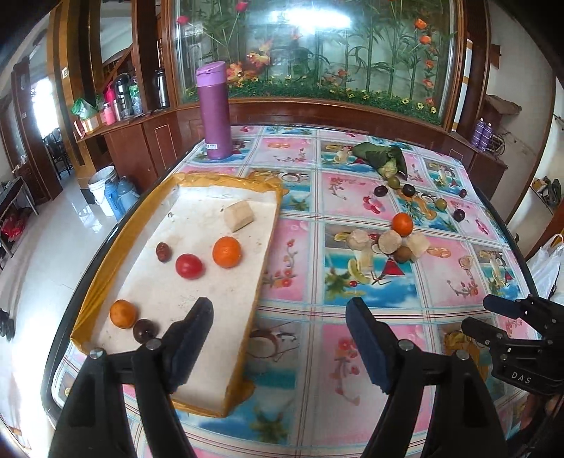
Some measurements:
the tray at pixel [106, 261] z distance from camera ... 20 cm
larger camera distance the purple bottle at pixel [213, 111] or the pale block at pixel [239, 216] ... The purple bottle
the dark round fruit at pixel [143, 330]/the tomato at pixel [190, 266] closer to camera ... The dark round fruit
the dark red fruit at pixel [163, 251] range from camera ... 25 cm
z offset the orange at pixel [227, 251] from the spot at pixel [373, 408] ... 9 cm
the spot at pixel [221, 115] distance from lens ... 38 cm
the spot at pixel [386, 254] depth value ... 27 cm
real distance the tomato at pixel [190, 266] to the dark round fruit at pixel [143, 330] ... 9 cm
